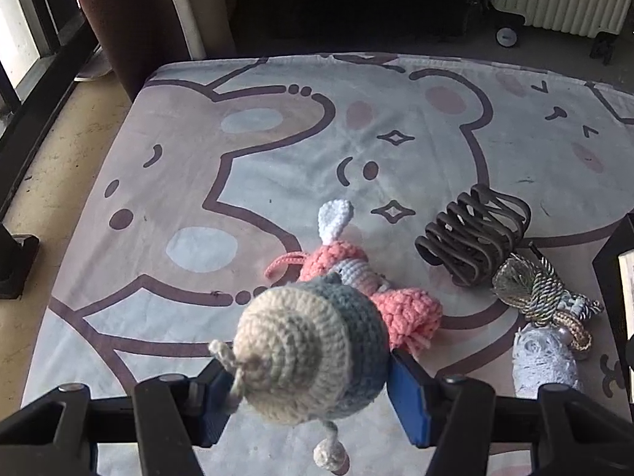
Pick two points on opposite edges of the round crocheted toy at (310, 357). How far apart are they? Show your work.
Actual size ~ 4.8 cm
Opposite edges: (270, 420), (354, 289)
Size in the image = sqrt((354 - 270)**2 + (420 - 289)**2) = 156 px
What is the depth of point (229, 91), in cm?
50.3
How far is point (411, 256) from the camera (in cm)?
36.6
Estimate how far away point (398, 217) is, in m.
0.387
